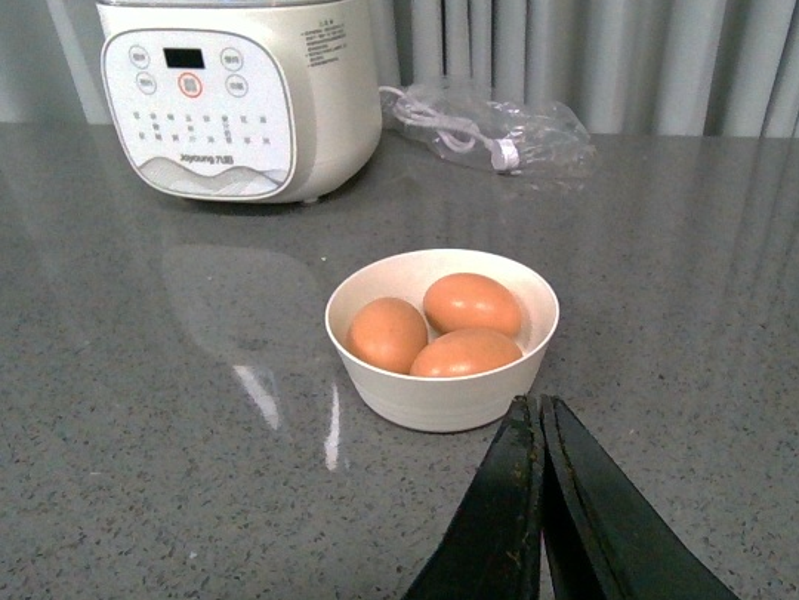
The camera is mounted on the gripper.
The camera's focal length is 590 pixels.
Question: width of the white bowl @ (462, 402)?
1. 16.7 centimeters
2. 7.0 centimeters
3. 10.8 centimeters
Answer: 3. 10.8 centimeters

